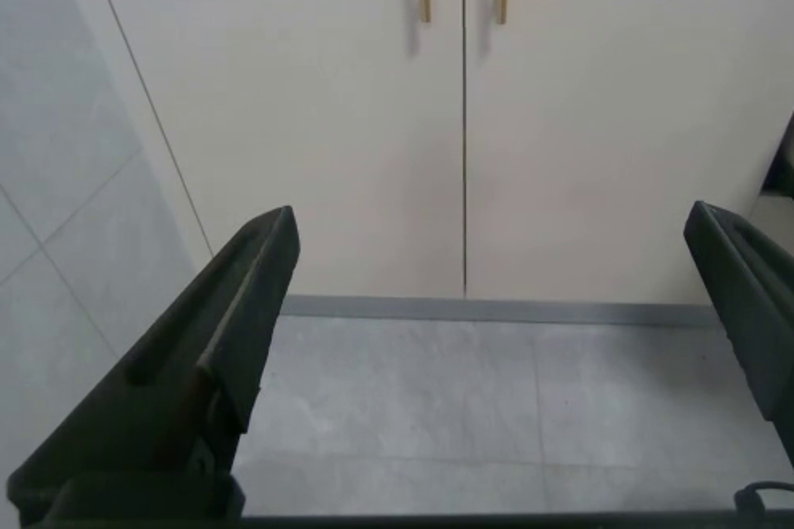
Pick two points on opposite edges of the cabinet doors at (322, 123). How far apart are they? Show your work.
True span ≈ 39.2 cm
Edges: (161, 123), (462, 123)
Span in pixels = 462 − 161 = 301 px
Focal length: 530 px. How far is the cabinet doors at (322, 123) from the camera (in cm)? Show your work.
Distance = focal length × true span / span in pixels = 530 × 39.2 / 301 = 69.0 cm
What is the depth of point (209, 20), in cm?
59.1
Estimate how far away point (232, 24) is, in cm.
59.4
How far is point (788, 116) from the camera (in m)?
0.635
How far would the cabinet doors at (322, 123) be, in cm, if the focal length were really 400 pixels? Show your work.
Distance = focal length × true span / span in pixels = 400 × 39.2 / 301 = 52.1 cm
